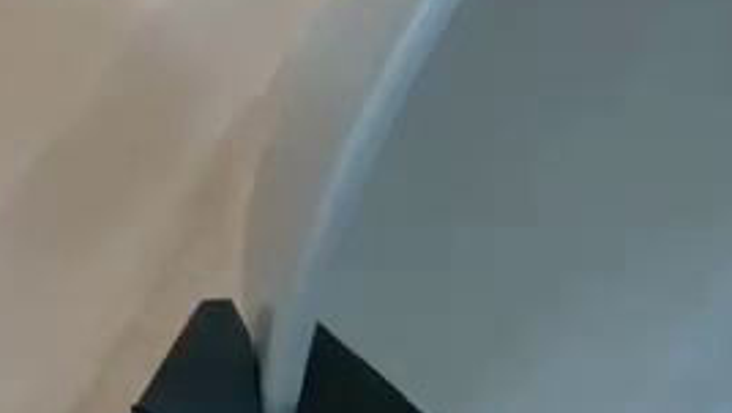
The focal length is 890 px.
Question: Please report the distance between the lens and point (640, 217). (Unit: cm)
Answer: 18.1 cm

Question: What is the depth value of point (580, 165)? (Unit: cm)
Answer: 17.0 cm

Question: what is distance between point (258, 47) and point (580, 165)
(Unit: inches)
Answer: 6.2 in

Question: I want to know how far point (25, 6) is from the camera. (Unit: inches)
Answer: 10.0 in

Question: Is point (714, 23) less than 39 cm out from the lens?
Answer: yes

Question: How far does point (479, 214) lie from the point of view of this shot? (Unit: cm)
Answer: 16.1 cm

